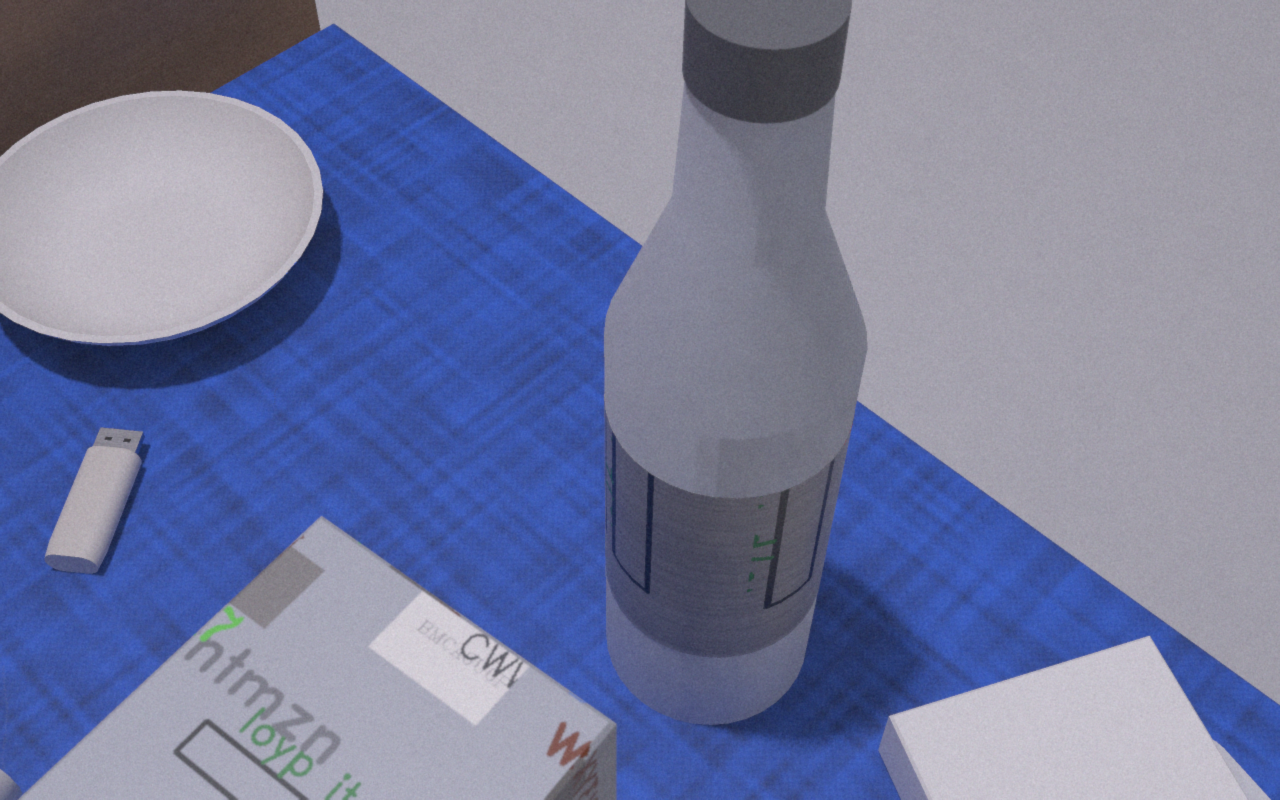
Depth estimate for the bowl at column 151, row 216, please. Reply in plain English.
The depth of the bowl at column 151, row 216 is 0.554 m.
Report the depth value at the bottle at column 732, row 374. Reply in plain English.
The picture puts the bottle at column 732, row 374 at a depth of 0.321 m.
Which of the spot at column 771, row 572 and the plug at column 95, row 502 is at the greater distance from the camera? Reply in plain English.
Of the spot at column 771, row 572 and the plug at column 95, row 502, the one farther from the camera is the plug at column 95, row 502.
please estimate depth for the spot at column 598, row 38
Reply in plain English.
The depth of the spot at column 598, row 38 is 1.964 m.
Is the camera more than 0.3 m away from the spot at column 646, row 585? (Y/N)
Y
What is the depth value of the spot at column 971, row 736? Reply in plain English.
The spot at column 971, row 736 appears at a camera distance of 0.411 m.
